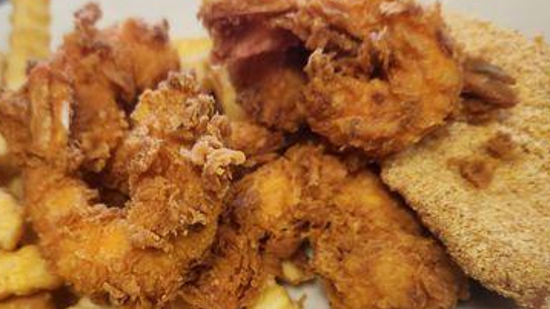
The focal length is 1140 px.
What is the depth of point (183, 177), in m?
0.347
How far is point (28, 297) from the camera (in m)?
0.380
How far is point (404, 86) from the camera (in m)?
0.372
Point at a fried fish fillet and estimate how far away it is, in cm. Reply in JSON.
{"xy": [501, 174], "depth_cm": 37.3}
